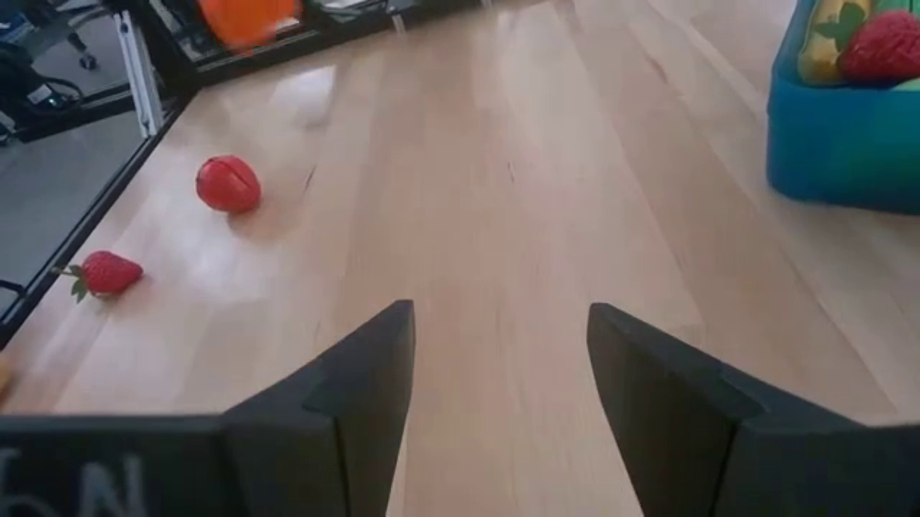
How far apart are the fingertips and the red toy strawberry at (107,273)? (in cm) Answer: 35.9 centimeters.
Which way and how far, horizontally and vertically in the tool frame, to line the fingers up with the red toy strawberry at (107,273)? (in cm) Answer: Left 27.2 centimeters, down 7.6 centimeters.
